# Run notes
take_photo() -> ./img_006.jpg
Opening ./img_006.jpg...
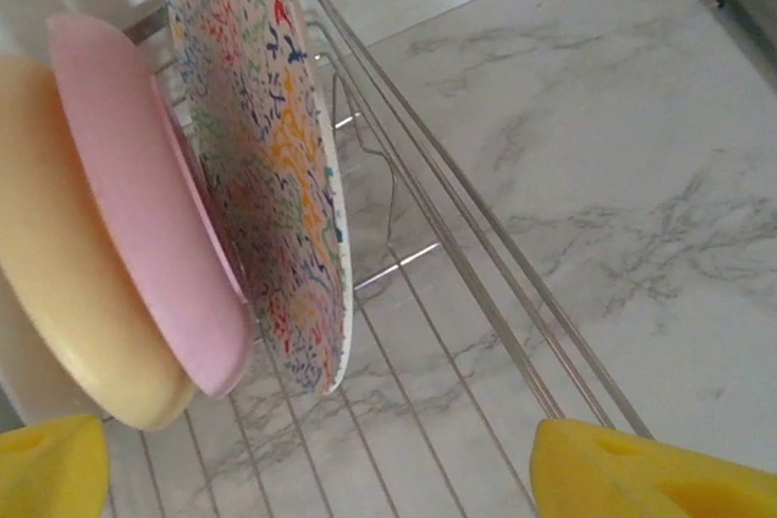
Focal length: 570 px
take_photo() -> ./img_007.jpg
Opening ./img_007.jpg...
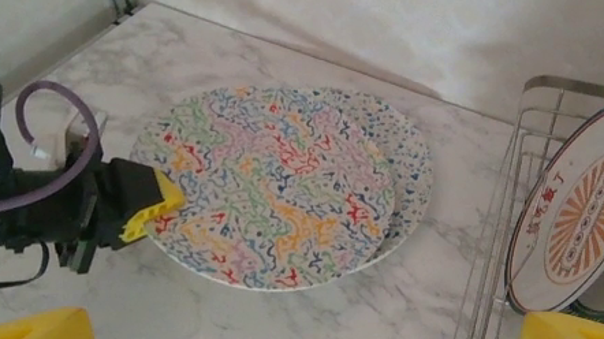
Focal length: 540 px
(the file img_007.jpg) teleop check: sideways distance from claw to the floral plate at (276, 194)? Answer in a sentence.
The horizontal offset in the image from the tool tip to the floral plate at (276, 194) is 0.028 meters to the left.

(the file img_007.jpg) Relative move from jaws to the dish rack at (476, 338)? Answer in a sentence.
The arm brings its fingertips to the dish rack at (476, 338) by translating the gripper 0.140 meters to the right, 0.267 meters down and 0.261 meters forward.

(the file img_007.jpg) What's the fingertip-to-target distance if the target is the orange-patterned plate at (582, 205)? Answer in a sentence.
The distance from the fingertips to the orange-patterned plate at (582, 205) is 0.384 meters.

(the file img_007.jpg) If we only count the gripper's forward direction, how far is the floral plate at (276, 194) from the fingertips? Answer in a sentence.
Projected onto the approach axis, the distance from the fingertips to the floral plate at (276, 194) comes to 0.371 meters.

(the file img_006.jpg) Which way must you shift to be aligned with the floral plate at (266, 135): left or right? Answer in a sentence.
To line up with the floral plate at (266, 135), the gripper must shift left.

